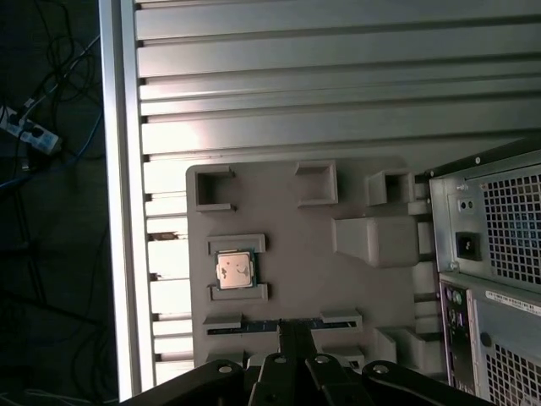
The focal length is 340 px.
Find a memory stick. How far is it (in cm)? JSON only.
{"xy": [258, 321], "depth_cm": 32.3}
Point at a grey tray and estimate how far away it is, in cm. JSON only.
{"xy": [287, 212], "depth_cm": 32.9}
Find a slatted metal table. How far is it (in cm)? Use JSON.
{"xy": [296, 84], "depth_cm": 34.2}
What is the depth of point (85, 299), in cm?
114.6
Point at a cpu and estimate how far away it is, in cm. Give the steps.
Location: (234, 270)
Edges: (235, 251), (236, 289)
Size in the image = sqrt((236 - 235)**2 + (289 - 251)**2) = 38 px
Actual size ~ 3.6 cm
Depth = focal length * actual size / size in the image = 340 * 3.6 / 38 = 32.2 cm
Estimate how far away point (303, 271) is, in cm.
32.8
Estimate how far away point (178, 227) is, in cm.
33.5
